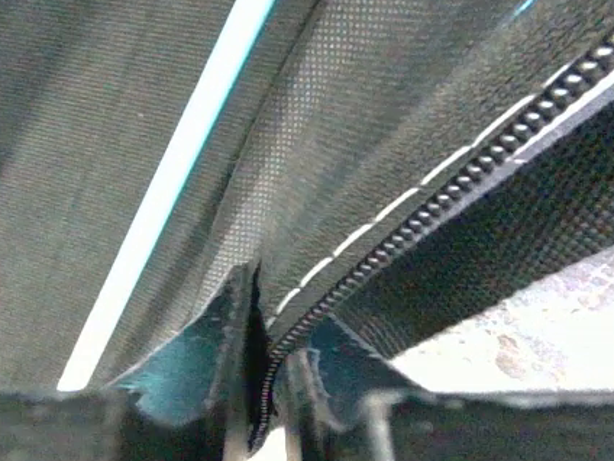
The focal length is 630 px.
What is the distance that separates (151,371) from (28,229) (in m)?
0.169

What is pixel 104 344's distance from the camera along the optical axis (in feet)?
0.676

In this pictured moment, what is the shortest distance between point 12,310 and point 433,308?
0.162 metres

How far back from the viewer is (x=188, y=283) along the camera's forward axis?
18.5 centimetres

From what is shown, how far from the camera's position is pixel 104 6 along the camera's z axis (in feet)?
0.653

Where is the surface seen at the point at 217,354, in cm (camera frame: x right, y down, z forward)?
(-1.3, 1.8, 9.1)

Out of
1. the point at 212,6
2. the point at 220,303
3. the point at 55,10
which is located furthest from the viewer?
the point at 55,10

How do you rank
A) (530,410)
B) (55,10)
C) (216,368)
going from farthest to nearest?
(55,10), (216,368), (530,410)

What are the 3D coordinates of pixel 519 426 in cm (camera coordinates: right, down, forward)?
(1.1, 1.0, 3.4)

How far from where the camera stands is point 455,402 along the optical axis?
0.035 metres

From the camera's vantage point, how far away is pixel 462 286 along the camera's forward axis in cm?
15.9

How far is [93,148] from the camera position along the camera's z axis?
21.2 cm

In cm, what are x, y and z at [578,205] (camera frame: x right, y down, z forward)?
(6.0, -0.6, 14.3)

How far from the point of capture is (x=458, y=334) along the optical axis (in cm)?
16.8

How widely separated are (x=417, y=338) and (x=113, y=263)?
0.102m

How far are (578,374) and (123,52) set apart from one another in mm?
161

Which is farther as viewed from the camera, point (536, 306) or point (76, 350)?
point (76, 350)

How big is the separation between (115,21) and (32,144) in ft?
0.192

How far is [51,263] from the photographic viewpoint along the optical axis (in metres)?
0.224

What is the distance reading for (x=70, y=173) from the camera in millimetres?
218

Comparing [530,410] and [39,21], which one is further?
[39,21]

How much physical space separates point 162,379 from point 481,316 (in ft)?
0.346

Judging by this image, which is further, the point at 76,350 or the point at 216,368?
the point at 76,350
